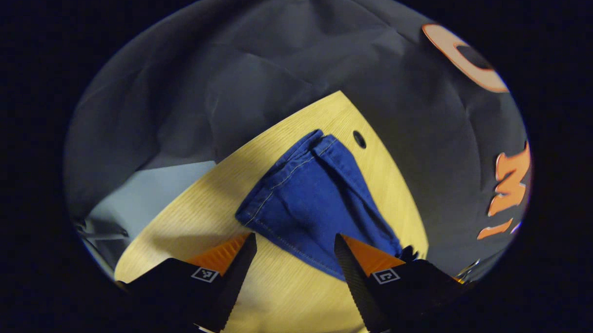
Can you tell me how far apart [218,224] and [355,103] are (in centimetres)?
49.1

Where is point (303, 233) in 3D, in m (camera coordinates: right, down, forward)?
(0.009, 0.099, 0.186)

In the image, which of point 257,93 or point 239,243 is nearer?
point 239,243

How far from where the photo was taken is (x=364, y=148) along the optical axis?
37.9 centimetres

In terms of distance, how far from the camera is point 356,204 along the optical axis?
10.08 inches

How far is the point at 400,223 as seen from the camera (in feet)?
1.25

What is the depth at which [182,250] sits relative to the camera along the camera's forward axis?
10.1cm

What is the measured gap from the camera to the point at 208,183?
147 mm

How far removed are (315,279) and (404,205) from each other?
44.0 centimetres

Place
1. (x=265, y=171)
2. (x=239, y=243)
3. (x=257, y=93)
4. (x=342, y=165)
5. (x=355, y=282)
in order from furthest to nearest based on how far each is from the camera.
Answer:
(x=257, y=93), (x=342, y=165), (x=265, y=171), (x=239, y=243), (x=355, y=282)

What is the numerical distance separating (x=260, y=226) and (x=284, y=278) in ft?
0.29

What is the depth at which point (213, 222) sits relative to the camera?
0.13m

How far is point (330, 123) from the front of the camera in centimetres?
32.6

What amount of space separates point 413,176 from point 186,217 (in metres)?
0.64

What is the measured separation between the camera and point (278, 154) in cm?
21.4

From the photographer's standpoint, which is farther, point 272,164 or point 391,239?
point 391,239

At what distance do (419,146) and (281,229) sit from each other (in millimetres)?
474

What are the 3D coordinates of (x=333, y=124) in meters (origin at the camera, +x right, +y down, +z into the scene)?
(0.084, -0.109, 0.332)

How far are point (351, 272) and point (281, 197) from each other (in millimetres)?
128

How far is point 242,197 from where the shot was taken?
6.42 inches

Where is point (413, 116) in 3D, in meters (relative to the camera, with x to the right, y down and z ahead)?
(0.321, -0.160, 0.320)

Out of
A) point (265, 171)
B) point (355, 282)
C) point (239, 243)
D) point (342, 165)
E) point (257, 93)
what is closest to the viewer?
point (355, 282)
